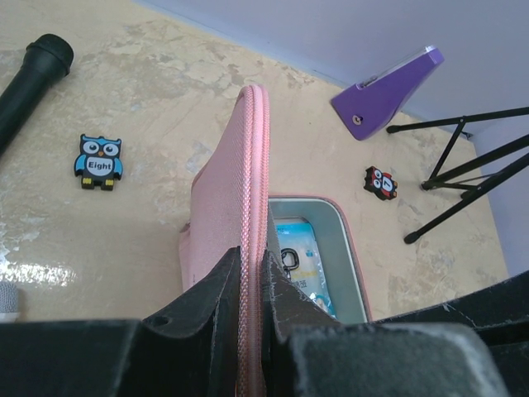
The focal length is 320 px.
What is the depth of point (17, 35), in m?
0.43
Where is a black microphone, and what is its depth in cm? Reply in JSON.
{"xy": [33, 83], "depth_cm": 38.8}
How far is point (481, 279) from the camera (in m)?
0.70
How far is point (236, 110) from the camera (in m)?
0.17
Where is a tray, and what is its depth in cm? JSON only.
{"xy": [347, 248], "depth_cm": 48.1}
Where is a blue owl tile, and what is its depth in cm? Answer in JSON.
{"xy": [99, 160], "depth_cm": 40.5}
